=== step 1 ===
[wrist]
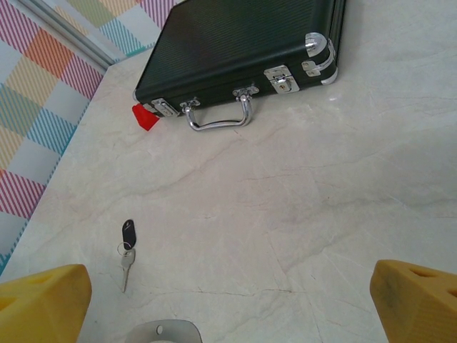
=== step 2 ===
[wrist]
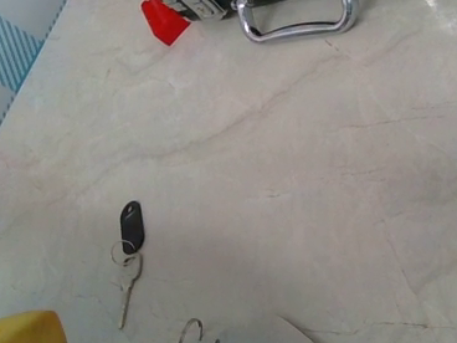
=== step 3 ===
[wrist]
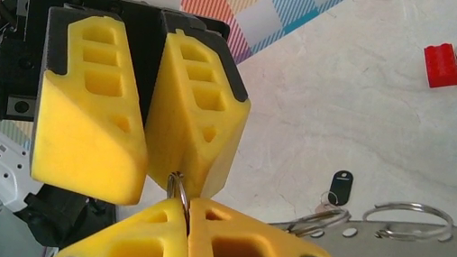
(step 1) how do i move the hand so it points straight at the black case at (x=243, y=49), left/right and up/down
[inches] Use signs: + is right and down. [0.7, -2.3]
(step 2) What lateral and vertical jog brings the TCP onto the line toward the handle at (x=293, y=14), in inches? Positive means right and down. [-0.3, 0.0]
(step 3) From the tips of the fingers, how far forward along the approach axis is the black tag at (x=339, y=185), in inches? 9.8
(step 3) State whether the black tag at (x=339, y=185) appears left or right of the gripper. right
